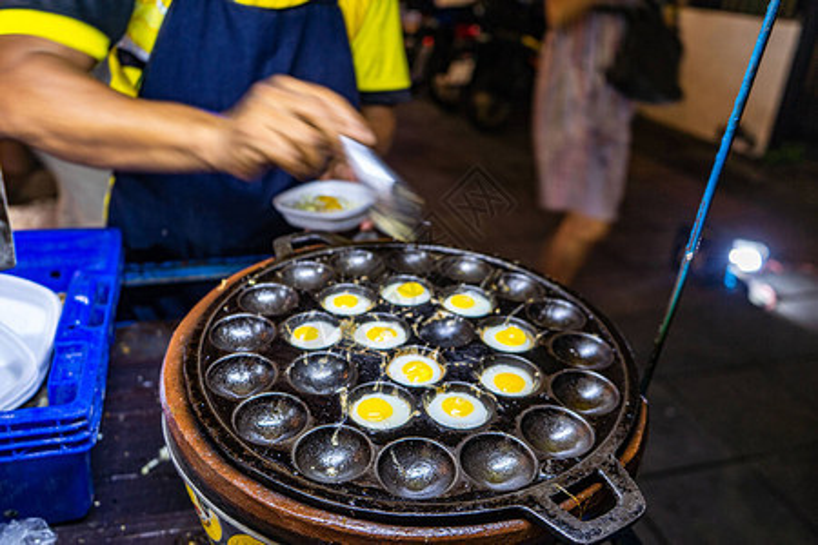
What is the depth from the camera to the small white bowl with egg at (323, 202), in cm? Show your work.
Edges: (273, 200), (370, 208)
True span across the view: about 10.4 cm
Span in the image = sqrt((370 - 273)^2 + (208 - 200)^2) = 97 px
Focal length: about 900 px
Distance from the camera = focal length * true span / span in the image = 900 * 10.4 / 97 = 96.5 cm
